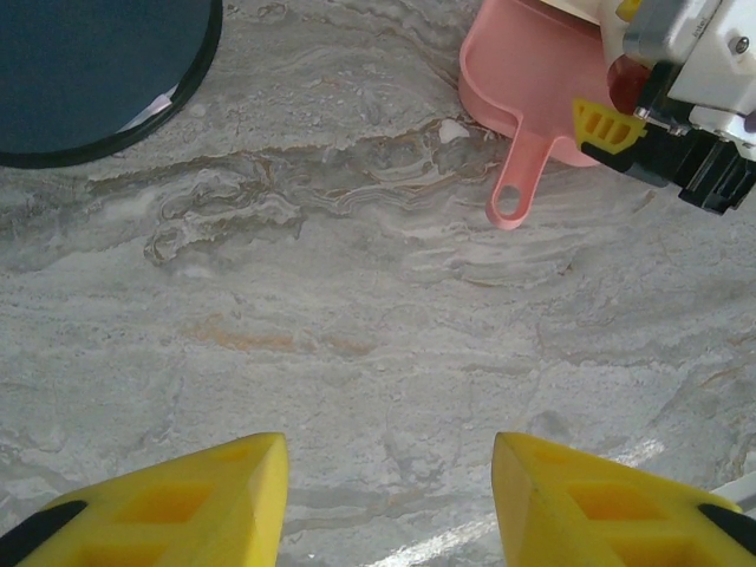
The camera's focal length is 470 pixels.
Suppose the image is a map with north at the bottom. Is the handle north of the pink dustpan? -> yes
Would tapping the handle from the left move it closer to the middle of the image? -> no
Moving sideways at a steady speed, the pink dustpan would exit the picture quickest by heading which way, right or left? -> right
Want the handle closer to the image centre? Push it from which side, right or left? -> right
